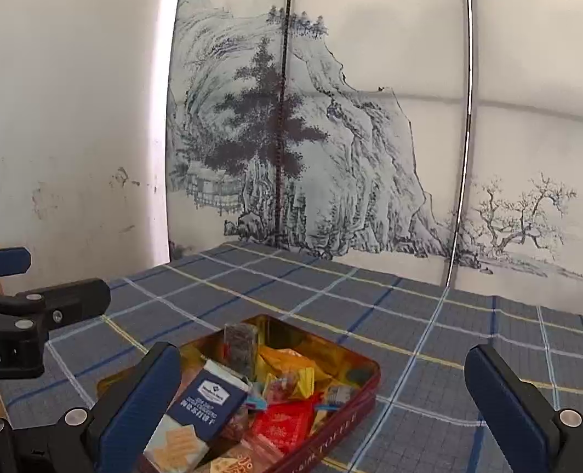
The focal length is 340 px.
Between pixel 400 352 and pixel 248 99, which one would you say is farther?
pixel 248 99

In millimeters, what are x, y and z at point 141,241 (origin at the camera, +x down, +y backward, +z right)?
(17, -1226, -589)

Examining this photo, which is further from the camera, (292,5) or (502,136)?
(292,5)

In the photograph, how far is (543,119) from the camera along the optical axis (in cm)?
57.5

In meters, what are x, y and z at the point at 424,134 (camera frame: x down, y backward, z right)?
(-0.248, -0.739, 0.316)

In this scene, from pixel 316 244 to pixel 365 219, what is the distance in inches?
6.40

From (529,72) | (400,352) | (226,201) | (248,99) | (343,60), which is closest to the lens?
(400,352)

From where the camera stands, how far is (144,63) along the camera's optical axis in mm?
1047

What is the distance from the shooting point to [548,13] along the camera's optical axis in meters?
0.50

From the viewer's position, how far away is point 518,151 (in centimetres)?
62.7

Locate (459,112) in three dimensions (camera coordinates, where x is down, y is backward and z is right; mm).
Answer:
(-298, -687, 391)

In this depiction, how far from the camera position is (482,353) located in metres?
0.09

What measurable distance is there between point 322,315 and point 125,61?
1095mm

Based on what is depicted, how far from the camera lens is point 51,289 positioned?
0.390ft

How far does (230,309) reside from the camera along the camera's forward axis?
1.760ft

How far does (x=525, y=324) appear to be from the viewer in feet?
1.56

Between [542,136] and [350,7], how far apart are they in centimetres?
58.4

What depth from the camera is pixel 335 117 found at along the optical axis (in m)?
0.83

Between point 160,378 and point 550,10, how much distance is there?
97.3cm

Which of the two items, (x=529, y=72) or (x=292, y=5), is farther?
(x=292, y=5)

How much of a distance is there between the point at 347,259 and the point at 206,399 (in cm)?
68.5

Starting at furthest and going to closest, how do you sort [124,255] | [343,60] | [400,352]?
[124,255] → [343,60] → [400,352]

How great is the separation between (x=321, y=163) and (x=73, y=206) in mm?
829
